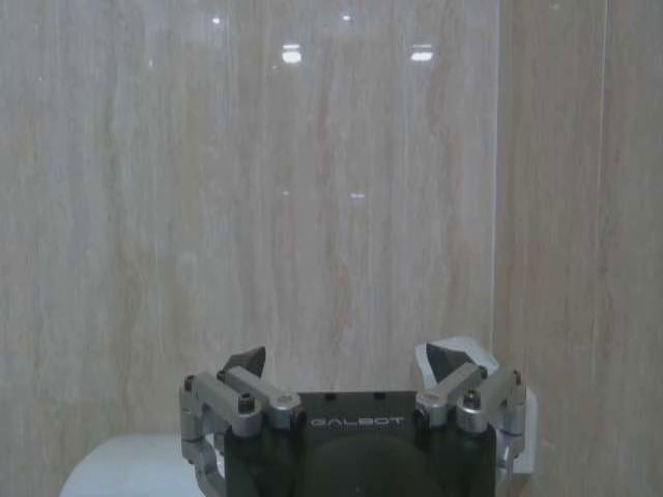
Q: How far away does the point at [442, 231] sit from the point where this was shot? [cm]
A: 57.1 cm
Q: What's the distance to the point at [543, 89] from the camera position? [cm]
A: 42.7 cm
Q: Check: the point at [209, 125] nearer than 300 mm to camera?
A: no
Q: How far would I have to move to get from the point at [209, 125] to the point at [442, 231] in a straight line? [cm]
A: 42.7 cm
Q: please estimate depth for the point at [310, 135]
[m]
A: 0.577 m
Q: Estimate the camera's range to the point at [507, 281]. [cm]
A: 51.9 cm
